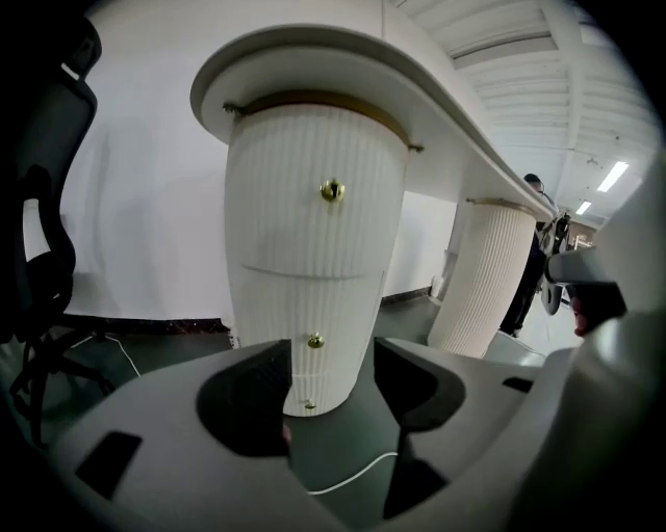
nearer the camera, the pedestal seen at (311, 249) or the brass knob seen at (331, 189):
the brass knob
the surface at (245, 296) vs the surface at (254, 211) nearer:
the surface at (254, 211)
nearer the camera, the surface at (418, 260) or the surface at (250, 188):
the surface at (250, 188)
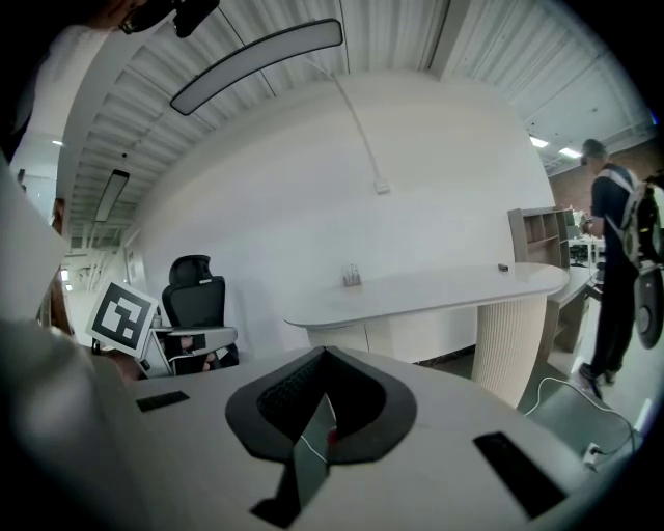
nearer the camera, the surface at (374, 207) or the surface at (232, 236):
the surface at (374, 207)
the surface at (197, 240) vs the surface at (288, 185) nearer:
the surface at (288, 185)
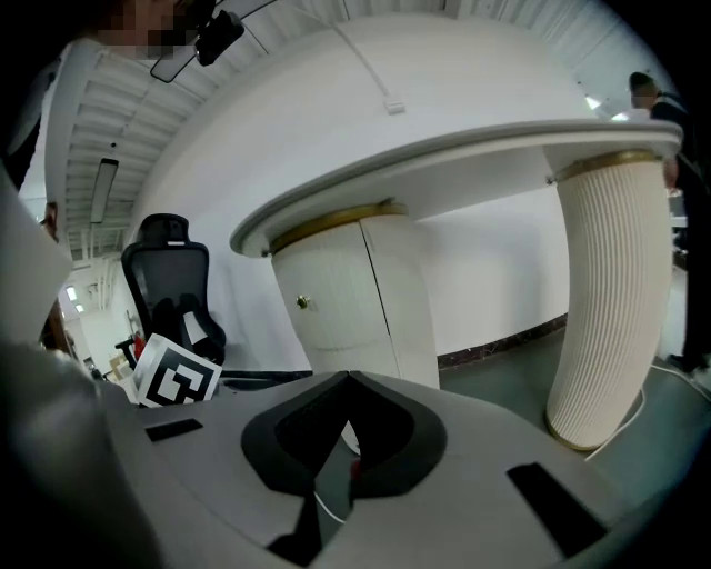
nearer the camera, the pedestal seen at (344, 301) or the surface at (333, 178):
the surface at (333, 178)
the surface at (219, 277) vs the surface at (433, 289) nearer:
the surface at (433, 289)
